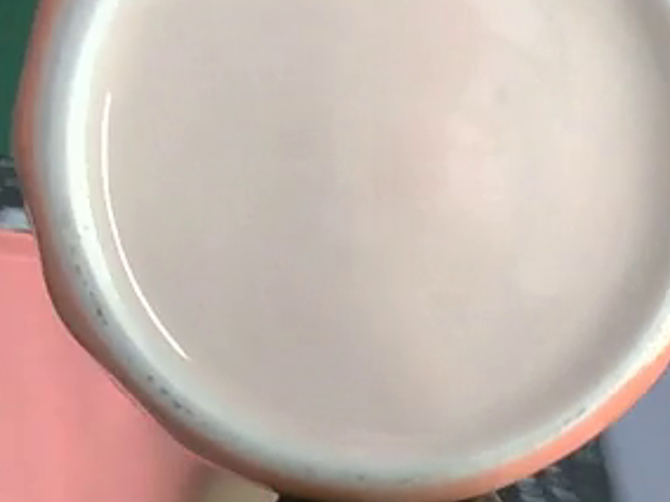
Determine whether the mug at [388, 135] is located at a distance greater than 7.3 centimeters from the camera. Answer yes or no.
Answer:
Yes
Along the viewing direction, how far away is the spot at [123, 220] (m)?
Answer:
0.096
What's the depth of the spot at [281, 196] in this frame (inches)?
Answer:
3.8
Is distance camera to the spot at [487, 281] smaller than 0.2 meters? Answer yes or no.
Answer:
Yes
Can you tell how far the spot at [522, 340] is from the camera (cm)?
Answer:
9.8
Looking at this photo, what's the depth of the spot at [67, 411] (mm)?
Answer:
419
